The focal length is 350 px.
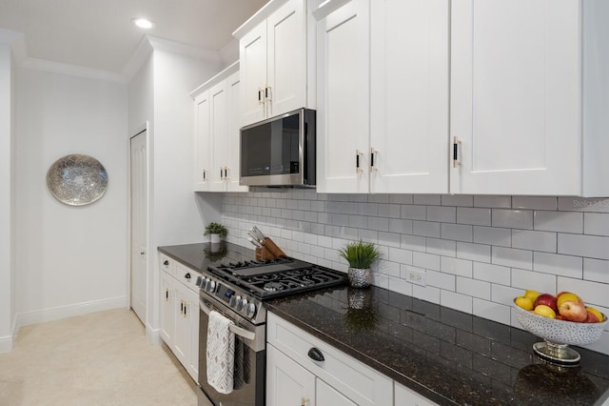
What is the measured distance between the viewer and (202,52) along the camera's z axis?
12.0ft

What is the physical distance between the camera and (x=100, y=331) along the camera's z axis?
3760 millimetres

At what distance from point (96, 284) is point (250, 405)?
11.4 ft

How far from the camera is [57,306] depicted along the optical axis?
413cm

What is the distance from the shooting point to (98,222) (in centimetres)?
435

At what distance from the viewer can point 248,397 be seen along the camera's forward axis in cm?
176

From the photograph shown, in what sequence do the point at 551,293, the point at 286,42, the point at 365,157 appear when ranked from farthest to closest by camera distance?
the point at 286,42 → the point at 365,157 → the point at 551,293

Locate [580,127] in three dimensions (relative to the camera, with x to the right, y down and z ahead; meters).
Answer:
(0.75, -0.21, 0.96)

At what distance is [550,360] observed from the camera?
1.14 metres

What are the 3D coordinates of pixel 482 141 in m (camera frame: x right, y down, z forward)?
(0.60, -0.20, 1.17)

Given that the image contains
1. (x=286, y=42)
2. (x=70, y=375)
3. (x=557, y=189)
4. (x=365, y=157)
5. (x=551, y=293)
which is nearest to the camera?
(x=557, y=189)

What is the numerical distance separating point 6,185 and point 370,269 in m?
3.50

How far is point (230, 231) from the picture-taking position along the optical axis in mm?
3662

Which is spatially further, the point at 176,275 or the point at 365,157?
the point at 176,275

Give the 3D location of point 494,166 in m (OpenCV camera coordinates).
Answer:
(0.62, -0.12, 1.14)

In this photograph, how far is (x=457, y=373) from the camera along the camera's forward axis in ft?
3.47

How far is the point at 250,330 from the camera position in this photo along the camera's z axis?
5.74 ft

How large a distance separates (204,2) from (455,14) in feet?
7.14

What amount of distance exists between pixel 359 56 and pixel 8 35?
3.51m

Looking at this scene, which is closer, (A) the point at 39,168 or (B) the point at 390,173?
(B) the point at 390,173

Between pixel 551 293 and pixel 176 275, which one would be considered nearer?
pixel 551 293

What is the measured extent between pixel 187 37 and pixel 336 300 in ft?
9.59

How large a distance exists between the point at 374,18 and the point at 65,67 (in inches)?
160
